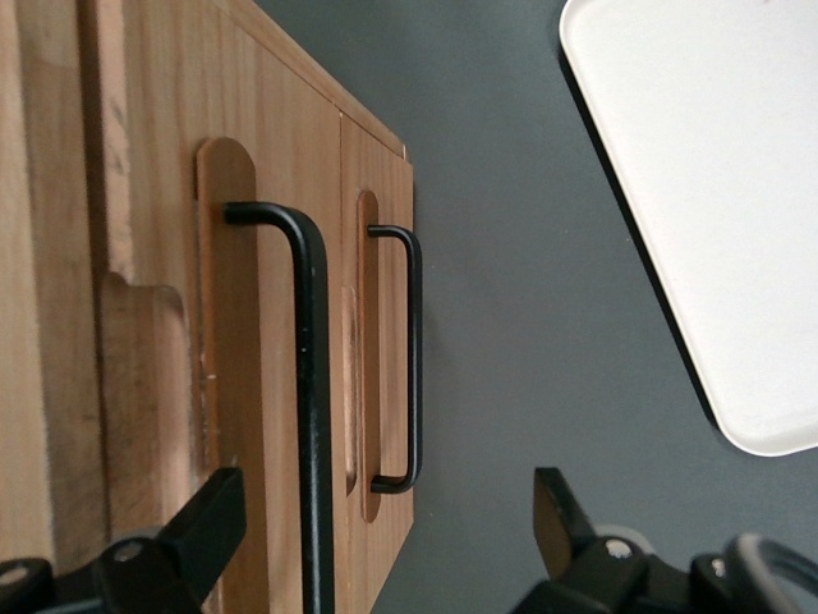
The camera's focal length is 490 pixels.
(1) How much further along its pointing direction must the tool tip go to reach the level of the black handle at (x=385, y=485)? Roughly is fine. Say it as you would aloud.
Solution: fifteen centimetres
(2) Camera frame question: should the TCP go up or down to point at the black handle at (x=385, y=485)?
Solution: down
